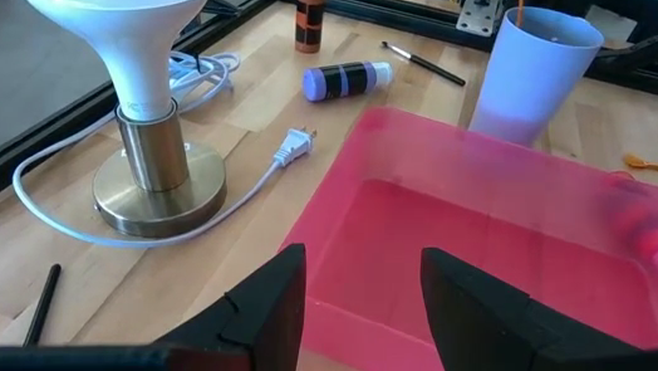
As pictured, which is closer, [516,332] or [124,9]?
[516,332]

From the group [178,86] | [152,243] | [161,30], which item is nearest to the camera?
[161,30]

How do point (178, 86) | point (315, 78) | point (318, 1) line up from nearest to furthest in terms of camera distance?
point (178, 86), point (315, 78), point (318, 1)

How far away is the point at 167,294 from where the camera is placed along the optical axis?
0.853ft

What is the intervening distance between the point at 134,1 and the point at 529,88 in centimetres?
29.9

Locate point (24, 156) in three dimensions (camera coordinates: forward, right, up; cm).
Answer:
(32.0, -24.2, 2.3)

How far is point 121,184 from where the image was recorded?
301 mm

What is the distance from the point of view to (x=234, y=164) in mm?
358

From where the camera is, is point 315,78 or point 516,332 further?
point 315,78

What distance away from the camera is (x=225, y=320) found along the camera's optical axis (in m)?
0.07

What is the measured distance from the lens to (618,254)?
321mm

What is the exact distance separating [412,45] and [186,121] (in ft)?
1.11

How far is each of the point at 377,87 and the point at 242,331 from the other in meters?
0.43

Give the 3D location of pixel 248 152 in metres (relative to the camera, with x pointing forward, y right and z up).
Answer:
(0.371, -0.074, 0.030)

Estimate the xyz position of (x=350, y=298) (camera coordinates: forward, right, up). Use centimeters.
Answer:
(27.2, 1.5, -7.6)

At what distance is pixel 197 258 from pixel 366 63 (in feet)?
0.93

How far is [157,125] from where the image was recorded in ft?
0.87

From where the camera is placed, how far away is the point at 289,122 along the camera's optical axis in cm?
41.0

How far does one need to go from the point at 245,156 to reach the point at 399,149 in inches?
5.38

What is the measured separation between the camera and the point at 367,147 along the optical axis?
0.34 meters

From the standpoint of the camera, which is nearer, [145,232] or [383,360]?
[383,360]

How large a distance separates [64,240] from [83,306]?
0.193 feet

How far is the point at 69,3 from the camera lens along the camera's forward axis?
0.19 m
